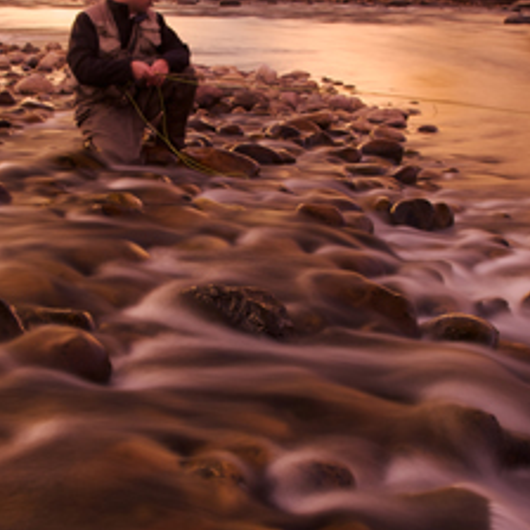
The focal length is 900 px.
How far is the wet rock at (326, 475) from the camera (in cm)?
267.4
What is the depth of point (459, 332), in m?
4.031
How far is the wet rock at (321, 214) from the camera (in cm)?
573.2
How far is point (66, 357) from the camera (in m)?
3.320
